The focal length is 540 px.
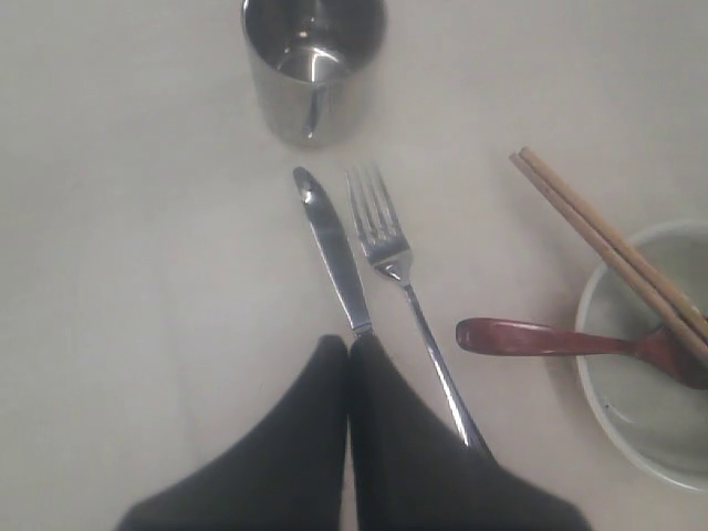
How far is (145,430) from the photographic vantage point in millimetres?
285

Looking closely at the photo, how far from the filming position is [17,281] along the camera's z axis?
0.988 feet

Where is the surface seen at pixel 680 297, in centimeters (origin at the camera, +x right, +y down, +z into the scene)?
(16.0, 2.7, 26.8)

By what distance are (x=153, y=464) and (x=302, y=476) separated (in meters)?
0.25

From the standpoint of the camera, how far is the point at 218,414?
11.40 inches

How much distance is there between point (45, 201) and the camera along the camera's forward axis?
31.4 centimetres

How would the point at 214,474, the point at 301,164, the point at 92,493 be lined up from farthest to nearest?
the point at 301,164, the point at 92,493, the point at 214,474

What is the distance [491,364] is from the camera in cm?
30.7

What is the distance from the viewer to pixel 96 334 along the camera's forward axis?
0.30 metres

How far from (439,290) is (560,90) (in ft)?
0.52

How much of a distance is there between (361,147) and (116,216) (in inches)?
5.87

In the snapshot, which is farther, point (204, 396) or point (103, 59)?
point (103, 59)

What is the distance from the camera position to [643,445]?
0.930 ft

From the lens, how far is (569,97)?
1.174ft

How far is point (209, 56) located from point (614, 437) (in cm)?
31.0

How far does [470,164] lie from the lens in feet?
1.12

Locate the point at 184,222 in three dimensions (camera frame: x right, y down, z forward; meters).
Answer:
(-0.097, -0.010, 0.316)

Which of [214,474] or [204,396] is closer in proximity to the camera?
[214,474]

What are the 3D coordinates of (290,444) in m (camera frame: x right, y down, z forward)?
(-0.008, 0.027, 0.072)

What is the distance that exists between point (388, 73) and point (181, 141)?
137 millimetres

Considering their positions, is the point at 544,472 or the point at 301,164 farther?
the point at 301,164

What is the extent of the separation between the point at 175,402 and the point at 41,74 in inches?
8.43

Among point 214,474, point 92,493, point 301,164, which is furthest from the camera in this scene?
point 301,164
